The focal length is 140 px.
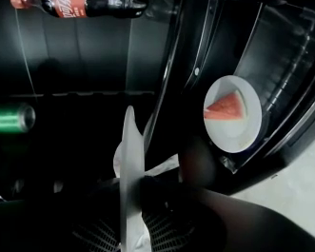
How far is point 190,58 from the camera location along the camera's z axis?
348mm

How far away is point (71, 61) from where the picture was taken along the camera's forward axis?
264mm

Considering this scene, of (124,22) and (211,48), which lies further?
(211,48)

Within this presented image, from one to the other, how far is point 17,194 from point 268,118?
42.6 centimetres

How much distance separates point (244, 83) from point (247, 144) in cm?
10.5

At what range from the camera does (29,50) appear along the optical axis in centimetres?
21.2

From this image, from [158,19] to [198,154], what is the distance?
0.837 ft

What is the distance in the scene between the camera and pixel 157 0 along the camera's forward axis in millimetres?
118

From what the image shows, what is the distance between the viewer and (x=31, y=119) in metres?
0.219

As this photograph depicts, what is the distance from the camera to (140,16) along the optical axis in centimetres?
13.8

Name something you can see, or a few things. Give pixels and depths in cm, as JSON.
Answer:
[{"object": "plate", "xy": [233, 135], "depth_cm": 27.4}, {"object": "green can", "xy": [5, 117], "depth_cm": 18.0}, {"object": "watermelon slice", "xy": [234, 112], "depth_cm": 24.0}]

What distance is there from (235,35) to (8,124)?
468 mm

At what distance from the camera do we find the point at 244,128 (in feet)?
0.815

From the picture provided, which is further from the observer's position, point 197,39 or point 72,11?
point 197,39

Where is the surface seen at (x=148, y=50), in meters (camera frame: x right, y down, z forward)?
(-0.015, -0.162, 0.281)

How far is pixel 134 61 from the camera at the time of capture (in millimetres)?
292

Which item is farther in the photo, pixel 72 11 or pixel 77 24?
pixel 77 24

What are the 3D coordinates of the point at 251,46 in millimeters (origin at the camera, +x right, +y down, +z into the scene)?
(174, -135, 216)
